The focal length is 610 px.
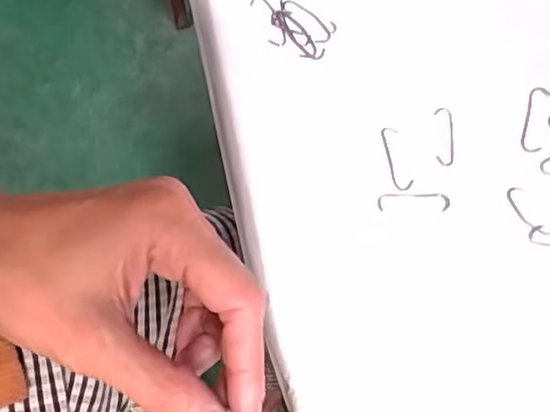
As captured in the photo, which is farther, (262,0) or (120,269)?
(262,0)

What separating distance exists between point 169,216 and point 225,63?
209 millimetres

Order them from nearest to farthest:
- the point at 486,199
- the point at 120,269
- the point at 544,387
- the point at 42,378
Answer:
the point at 120,269 → the point at 544,387 → the point at 486,199 → the point at 42,378

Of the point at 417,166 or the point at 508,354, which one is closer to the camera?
the point at 508,354

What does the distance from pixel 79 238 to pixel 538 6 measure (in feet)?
1.122

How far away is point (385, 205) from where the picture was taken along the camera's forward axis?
34.7 cm

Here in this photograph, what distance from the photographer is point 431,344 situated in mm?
324

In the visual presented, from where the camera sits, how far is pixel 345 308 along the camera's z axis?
0.333m

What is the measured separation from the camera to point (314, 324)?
33.3cm

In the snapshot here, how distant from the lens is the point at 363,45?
0.385m

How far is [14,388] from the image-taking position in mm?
371

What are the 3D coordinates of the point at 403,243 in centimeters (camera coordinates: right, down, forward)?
(7.2, 2.1, 34.1)

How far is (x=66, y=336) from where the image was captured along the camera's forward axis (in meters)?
0.194

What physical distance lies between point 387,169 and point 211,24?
0.481 feet

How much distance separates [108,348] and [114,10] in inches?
50.77

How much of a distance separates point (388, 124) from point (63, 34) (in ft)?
3.874

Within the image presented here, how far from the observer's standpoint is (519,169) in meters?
0.359

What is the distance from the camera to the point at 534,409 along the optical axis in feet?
1.022

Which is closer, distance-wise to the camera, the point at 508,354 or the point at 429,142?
the point at 508,354

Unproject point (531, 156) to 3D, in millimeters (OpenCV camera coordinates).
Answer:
(153, -30, 362)

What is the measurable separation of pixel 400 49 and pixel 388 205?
0.107m

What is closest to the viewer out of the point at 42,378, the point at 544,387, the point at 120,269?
the point at 120,269

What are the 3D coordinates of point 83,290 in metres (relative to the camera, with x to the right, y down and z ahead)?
(-0.063, 0.028, 0.199)
